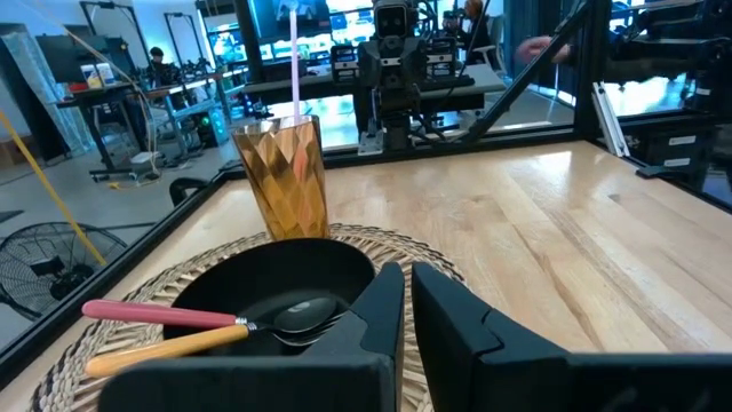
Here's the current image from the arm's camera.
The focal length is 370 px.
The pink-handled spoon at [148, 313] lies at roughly 0.258 m from the camera.
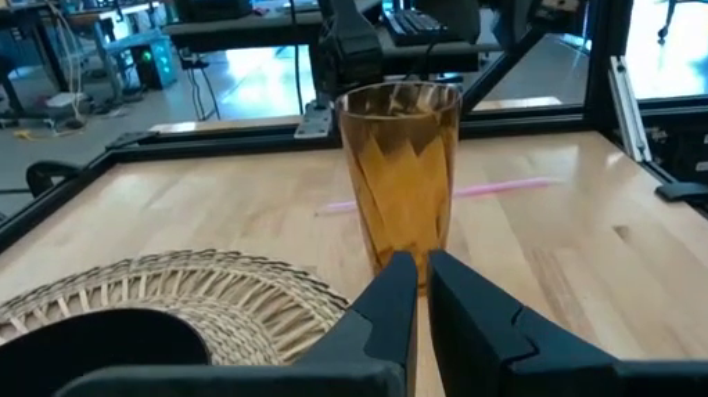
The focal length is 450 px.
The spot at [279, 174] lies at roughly 0.601 m from the camera.
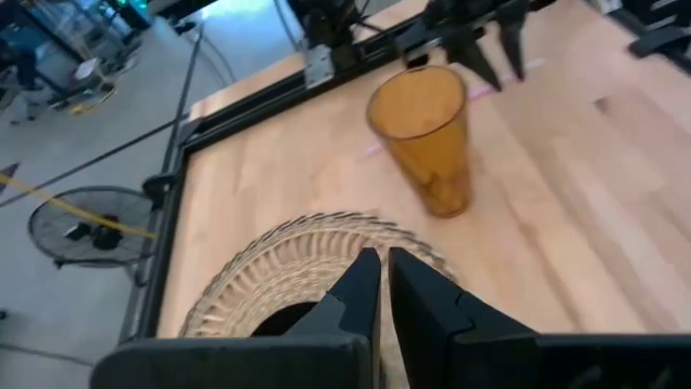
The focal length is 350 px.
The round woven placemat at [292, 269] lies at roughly 0.447 m from the camera.
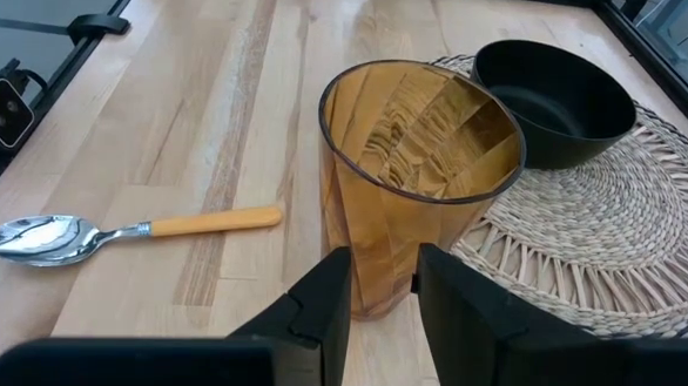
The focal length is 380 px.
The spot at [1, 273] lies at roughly 0.252 m from the camera.
